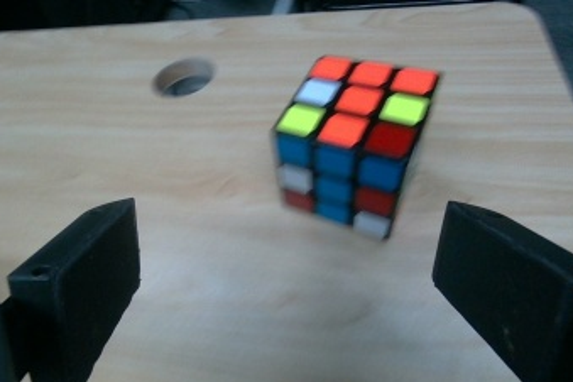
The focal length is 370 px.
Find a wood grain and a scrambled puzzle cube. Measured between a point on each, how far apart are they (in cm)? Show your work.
Wood grain: at (288, 313), depth ≈ 16.4 cm
Scrambled puzzle cube: at (354, 119), depth ≈ 14.8 cm
Difference in the image plane ≈ 8.7 cm
Depth difference = 16.4 - 14.8 = 1.6 cm
Distance = √(difference in the image plane² + depth difference²) = √(8.7² + 1.6²) = 8.8 cm
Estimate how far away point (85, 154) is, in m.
0.253
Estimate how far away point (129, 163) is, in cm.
24.0
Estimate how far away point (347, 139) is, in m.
0.143
